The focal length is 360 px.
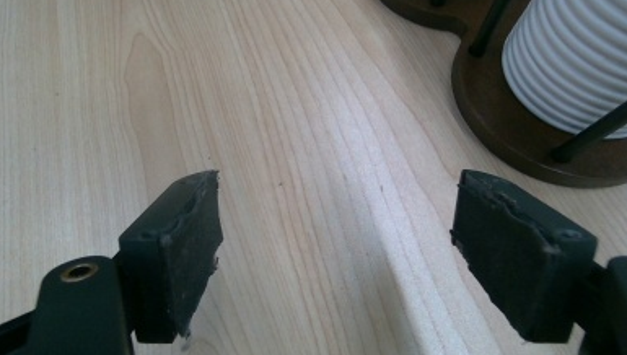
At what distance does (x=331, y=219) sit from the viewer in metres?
0.159

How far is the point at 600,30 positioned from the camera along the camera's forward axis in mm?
121

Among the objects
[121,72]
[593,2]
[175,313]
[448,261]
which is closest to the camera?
[175,313]

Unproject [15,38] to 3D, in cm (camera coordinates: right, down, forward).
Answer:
(-18.1, -8.5, 21.0)

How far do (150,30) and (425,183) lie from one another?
0.589ft

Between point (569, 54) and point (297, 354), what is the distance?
6.12 inches

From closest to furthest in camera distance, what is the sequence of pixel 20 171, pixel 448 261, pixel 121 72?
1. pixel 448 261
2. pixel 20 171
3. pixel 121 72

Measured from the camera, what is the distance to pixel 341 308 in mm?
145

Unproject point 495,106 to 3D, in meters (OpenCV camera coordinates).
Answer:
(0.086, -0.033, 0.166)

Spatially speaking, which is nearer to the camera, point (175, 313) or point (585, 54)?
point (175, 313)

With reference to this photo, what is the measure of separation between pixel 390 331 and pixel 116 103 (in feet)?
0.579

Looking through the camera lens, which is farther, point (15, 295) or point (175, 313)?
point (15, 295)

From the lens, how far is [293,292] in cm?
14.8

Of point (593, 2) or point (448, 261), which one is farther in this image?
point (448, 261)

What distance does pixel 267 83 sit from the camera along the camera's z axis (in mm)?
189

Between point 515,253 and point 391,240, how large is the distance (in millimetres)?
81

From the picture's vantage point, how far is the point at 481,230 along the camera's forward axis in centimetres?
8.7

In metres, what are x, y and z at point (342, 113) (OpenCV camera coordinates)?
(0.015, -0.033, 0.180)

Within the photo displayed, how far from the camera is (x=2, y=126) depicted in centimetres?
18.5

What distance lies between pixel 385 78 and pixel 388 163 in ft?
0.162

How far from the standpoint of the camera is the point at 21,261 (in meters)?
0.157

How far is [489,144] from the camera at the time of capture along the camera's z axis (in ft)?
0.545
